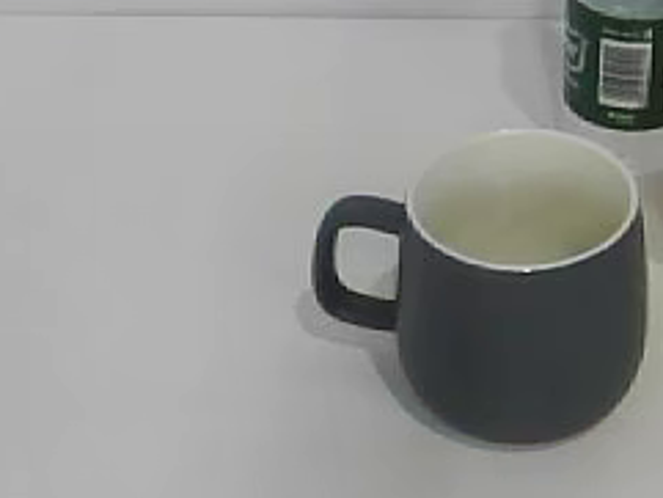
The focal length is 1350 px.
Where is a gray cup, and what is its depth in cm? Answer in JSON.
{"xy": [524, 287], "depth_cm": 42.4}
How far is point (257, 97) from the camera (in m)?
0.640
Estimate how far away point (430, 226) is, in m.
0.469
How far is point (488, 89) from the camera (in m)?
0.649
